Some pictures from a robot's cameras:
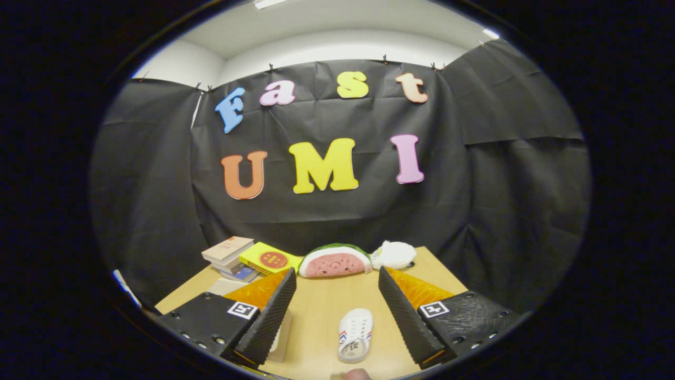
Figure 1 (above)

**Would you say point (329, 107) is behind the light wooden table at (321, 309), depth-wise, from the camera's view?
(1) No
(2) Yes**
2

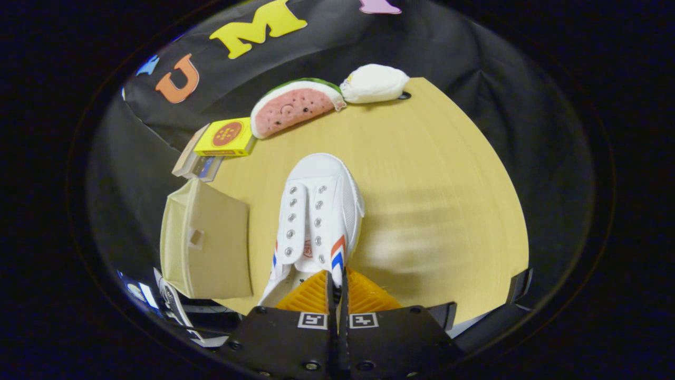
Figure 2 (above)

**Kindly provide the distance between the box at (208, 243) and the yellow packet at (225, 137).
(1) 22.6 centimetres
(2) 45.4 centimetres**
2

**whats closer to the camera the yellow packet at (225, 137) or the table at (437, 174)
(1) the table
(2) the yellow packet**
1

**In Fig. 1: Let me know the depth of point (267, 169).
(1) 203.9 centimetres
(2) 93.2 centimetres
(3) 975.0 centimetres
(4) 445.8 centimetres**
2

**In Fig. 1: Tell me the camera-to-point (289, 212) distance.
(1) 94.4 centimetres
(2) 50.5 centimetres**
1

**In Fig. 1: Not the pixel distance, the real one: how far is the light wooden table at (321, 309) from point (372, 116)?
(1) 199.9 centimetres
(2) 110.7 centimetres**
2

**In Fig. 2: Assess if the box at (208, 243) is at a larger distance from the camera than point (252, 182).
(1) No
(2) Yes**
1

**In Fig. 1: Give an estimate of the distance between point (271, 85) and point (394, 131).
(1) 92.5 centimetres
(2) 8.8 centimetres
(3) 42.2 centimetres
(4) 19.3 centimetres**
1

